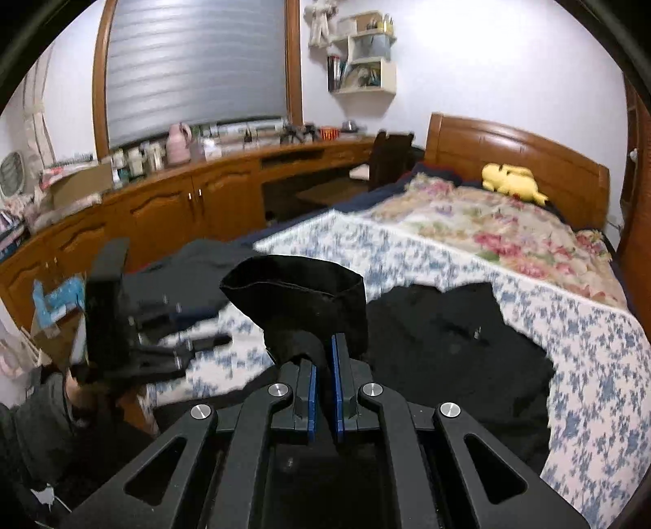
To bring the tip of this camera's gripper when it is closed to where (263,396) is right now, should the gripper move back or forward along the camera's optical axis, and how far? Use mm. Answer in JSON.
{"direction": "back", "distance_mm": 54}

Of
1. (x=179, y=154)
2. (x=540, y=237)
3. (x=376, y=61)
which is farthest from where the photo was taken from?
(x=376, y=61)

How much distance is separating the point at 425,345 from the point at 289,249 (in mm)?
440

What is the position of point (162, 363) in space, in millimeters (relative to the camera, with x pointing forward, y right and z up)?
(165, -137, -74)

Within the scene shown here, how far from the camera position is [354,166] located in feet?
5.72

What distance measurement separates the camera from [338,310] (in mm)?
120

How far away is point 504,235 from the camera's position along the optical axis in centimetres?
80.4

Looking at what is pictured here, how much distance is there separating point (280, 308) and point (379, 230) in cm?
70.6

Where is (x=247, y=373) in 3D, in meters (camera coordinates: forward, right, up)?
(0.352, -0.125, -0.153)

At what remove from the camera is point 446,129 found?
4.808 ft

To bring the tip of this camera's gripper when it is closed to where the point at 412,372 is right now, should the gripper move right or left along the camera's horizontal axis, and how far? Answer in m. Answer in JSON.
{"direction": "right", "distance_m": 0.121}

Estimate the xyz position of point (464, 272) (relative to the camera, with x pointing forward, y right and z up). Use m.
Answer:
(0.589, 0.351, 0.005)

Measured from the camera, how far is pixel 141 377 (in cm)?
15.2

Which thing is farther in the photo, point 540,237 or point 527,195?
point 527,195

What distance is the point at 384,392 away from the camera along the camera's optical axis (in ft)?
0.26

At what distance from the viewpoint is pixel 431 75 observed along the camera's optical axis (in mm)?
1345

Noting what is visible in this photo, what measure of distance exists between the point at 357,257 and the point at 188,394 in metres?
0.50

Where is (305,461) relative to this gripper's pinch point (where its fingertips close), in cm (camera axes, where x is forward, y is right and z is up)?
(9.9, -2.8, -17.8)

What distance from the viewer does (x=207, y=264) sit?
53.1 centimetres

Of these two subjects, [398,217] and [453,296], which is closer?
[453,296]

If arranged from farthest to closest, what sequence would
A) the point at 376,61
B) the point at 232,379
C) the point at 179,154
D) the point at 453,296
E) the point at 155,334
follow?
the point at 376,61
the point at 179,154
the point at 453,296
the point at 232,379
the point at 155,334

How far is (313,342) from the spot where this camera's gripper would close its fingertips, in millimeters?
20

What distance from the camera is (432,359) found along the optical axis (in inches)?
13.81

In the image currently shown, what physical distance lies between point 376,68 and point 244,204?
57.96 inches

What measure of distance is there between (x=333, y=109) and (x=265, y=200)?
3.946ft

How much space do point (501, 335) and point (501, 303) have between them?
134 mm

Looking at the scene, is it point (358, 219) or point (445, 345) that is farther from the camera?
point (358, 219)
